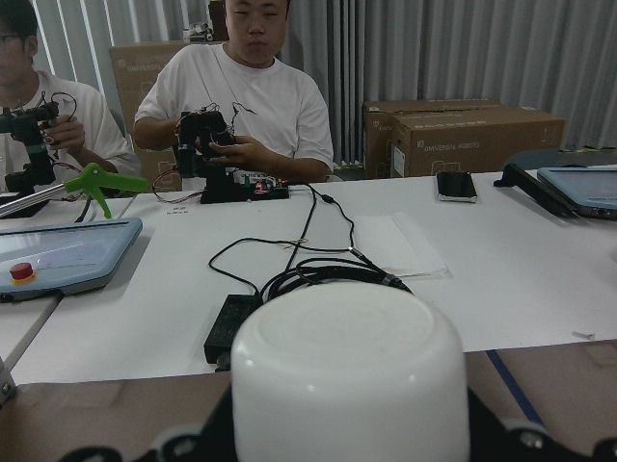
Of the two, the spot at (x=52, y=366) and the spot at (x=292, y=200), the one nearest the camera is the spot at (x=52, y=366).
Of the two, the spot at (x=328, y=55) and the spot at (x=441, y=449), the one nearest the camera is the spot at (x=441, y=449).
Of the two, the spot at (x=176, y=427) and the spot at (x=372, y=156), the one nearest the camera is the spot at (x=176, y=427).
